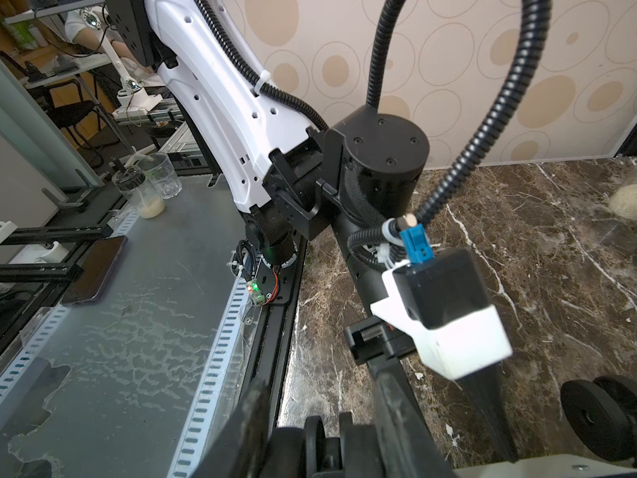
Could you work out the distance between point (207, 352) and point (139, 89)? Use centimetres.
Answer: approximately 119.3 centimeters
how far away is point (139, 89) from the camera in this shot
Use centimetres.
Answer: approximately 114.4 centimeters
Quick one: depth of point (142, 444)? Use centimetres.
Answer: approximately 36.8 centimeters
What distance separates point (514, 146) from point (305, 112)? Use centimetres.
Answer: approximately 62.7 centimeters
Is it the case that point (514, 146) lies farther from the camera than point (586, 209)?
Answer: yes
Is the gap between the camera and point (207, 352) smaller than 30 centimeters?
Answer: no
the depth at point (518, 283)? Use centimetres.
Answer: approximately 42.8 centimeters
